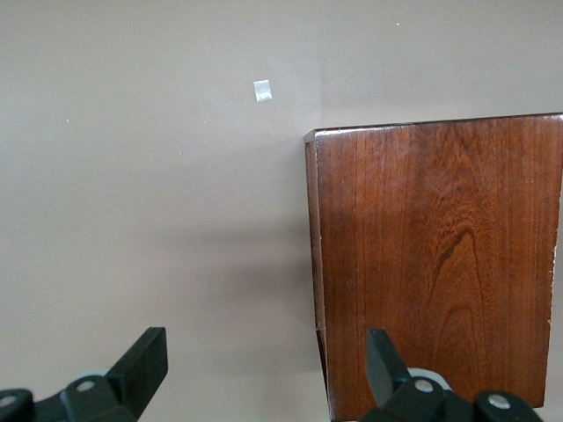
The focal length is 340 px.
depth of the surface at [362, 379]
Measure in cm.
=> 39.5 cm
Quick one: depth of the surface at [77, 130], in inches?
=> 21.5 in
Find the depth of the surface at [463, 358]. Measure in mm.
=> 392 mm
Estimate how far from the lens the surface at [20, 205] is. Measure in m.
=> 0.568 m
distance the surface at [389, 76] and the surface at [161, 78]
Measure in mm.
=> 357 mm
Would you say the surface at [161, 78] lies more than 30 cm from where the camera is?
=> yes
